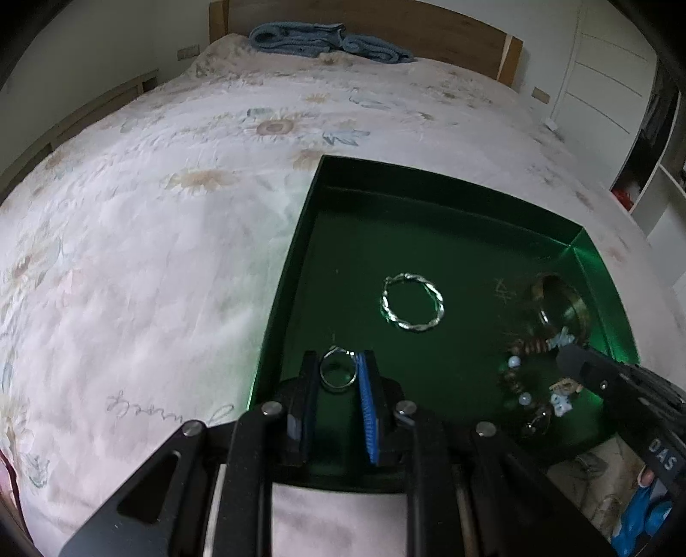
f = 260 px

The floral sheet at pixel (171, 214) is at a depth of 0.19 m.
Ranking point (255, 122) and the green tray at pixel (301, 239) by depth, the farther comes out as point (255, 122).
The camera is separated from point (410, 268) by 0.17 m.
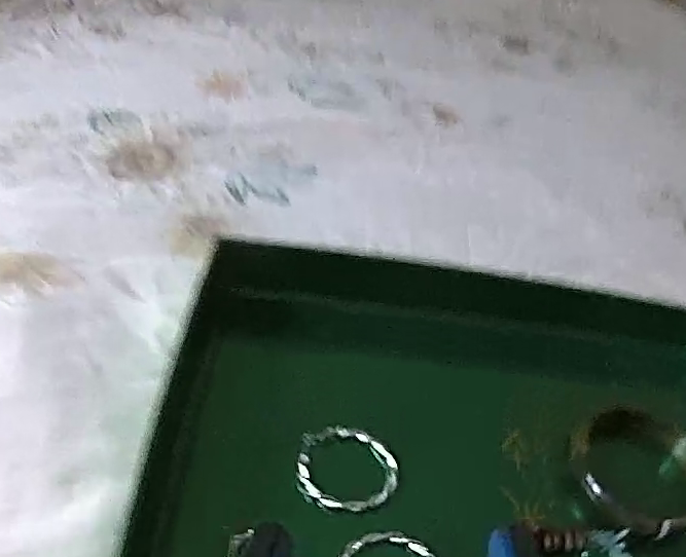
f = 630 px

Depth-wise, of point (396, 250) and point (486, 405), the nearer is point (486, 405).
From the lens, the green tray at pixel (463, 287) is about 0.33 m away.
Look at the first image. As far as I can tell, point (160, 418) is 0.10 m from the camera.
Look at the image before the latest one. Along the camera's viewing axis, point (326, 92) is 0.45 m out.
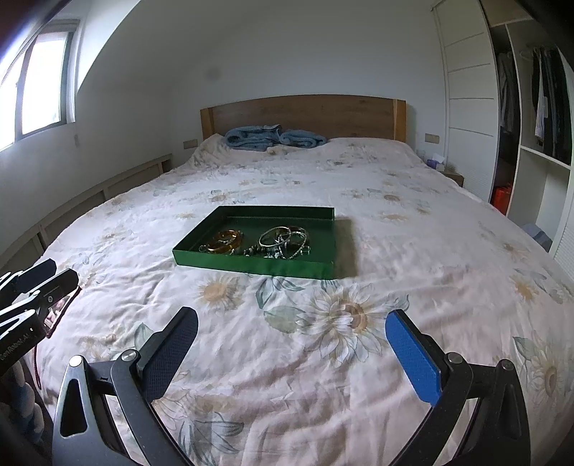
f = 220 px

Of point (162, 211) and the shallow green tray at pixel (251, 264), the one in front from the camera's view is the shallow green tray at pixel (251, 264).
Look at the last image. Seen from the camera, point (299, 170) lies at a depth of 1.00 m.
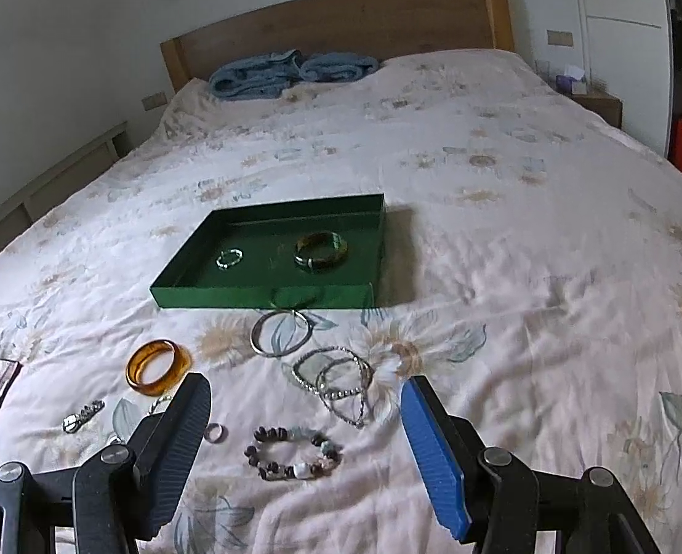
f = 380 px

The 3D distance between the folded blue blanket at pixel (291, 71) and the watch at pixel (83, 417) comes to 1.54 m.
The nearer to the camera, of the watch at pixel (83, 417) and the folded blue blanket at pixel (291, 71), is the watch.
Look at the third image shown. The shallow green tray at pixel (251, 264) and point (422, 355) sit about 0.31 m from each other.
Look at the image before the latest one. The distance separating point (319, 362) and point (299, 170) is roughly 0.92 m.
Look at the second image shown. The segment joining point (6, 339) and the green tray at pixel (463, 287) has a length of 0.23 m.
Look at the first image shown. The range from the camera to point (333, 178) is 0.21 m.
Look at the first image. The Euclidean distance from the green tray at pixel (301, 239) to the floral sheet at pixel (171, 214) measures 0.13 m.
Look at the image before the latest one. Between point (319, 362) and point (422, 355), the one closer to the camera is point (422, 355).
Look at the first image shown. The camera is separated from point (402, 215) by 0.20 m.
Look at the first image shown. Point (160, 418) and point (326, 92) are 0.61 m apart.
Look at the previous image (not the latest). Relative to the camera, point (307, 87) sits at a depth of 1.56 m.
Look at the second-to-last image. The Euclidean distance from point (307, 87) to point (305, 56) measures 0.32 m.
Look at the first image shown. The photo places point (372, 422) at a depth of 0.07 m.
